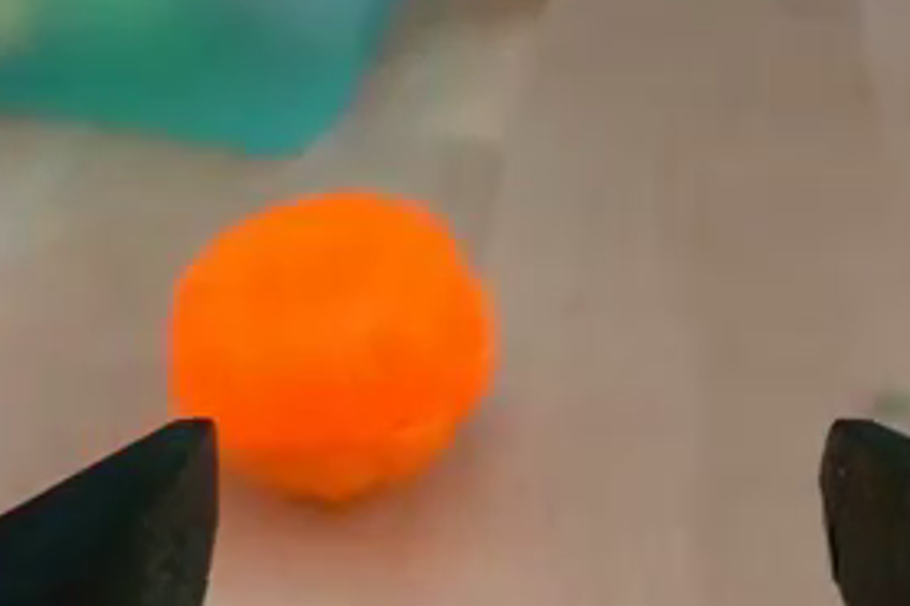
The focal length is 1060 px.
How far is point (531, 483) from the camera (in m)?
0.178
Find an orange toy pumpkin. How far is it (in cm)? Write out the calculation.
Position in the image: (332, 332)
Opposite edges: (171, 348), (492, 348)
Apparent span = 492 − 171 = 321 px
Actual span ≈ 4.8 cm
Depth = focal length × actual span ÷ apparent span = 1060 × 4.8 ÷ 321 = 15.9 cm
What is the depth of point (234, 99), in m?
0.235
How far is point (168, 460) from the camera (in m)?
0.096
